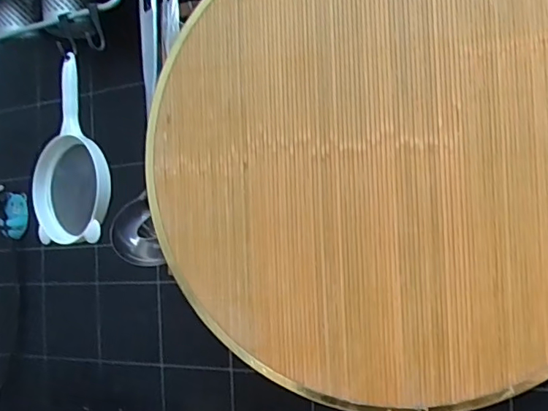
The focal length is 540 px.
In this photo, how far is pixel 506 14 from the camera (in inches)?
18.38

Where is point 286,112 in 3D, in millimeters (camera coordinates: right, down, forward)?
(12, -87, 503)

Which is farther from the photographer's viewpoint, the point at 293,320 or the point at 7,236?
the point at 7,236

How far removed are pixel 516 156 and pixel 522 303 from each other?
126mm

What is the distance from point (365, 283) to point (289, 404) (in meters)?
0.264

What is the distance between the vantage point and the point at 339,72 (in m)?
0.493

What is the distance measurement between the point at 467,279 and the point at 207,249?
237 mm

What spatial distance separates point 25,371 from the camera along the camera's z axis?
83.9 centimetres

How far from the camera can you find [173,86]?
1.740 feet

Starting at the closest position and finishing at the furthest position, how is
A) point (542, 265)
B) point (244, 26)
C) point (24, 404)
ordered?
point (542, 265) < point (244, 26) < point (24, 404)

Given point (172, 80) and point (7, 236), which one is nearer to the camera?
point (172, 80)

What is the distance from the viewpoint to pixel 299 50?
0.500m

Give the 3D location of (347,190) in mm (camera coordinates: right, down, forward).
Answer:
(67, -14, 490)

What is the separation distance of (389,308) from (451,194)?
114mm

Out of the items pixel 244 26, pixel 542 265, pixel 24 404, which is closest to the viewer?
pixel 542 265

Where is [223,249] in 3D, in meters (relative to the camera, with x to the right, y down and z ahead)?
(-0.048, 0.042, 0.513)

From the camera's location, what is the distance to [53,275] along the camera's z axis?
82.9 centimetres

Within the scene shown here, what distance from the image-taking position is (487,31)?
0.469m

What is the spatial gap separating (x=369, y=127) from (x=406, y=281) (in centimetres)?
14.1

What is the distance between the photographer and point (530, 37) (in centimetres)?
46.3

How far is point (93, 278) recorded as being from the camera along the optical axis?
78.8 centimetres

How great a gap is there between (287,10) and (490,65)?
18.8cm

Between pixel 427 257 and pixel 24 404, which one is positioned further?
pixel 24 404
